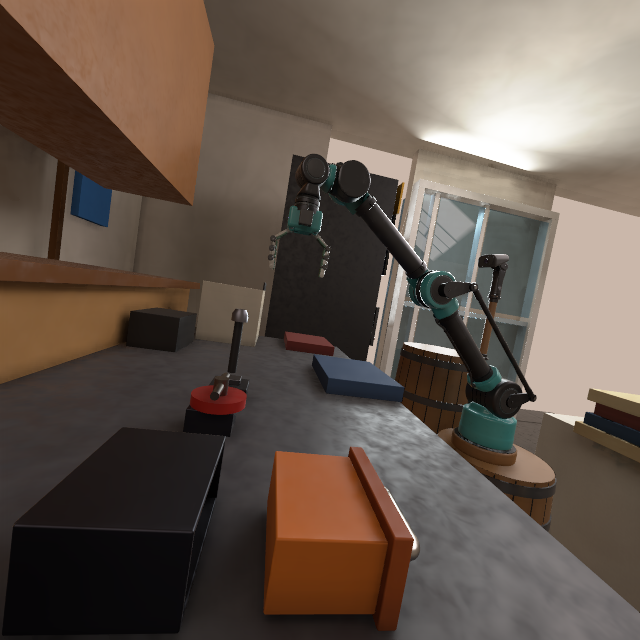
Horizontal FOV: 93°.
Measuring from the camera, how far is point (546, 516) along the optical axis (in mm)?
907

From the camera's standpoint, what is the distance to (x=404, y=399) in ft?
4.497

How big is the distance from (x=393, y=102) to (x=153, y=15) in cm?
221.0

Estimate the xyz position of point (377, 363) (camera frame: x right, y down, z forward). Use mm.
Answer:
(686, 519, 3605)

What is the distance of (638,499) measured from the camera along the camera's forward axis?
44.52 inches

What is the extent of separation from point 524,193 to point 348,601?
4.469 m

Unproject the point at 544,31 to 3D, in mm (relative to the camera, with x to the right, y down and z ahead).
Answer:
(1372, -1763, 1847)

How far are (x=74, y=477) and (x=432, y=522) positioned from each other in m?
0.430

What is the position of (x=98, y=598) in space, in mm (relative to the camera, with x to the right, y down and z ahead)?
(-167, 210, 228)

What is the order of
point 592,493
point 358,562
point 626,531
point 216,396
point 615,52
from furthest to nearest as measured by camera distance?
point 615,52 → point 592,493 → point 626,531 → point 216,396 → point 358,562

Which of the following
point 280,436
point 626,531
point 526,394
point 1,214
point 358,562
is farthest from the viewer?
point 1,214

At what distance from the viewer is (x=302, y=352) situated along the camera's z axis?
154.9cm

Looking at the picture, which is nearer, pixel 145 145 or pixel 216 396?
pixel 216 396

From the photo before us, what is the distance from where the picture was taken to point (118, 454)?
0.315 metres

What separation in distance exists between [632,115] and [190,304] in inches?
163.69

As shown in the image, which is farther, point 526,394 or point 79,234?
point 79,234

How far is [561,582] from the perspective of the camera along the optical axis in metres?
0.355

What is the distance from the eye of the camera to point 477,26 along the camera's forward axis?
1886 mm

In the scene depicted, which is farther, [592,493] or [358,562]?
[592,493]

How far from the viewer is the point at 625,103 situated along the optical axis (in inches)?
89.91

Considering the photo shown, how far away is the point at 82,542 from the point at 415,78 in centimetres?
312.8

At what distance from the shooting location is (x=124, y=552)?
22.8 centimetres

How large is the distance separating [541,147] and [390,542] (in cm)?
393.6
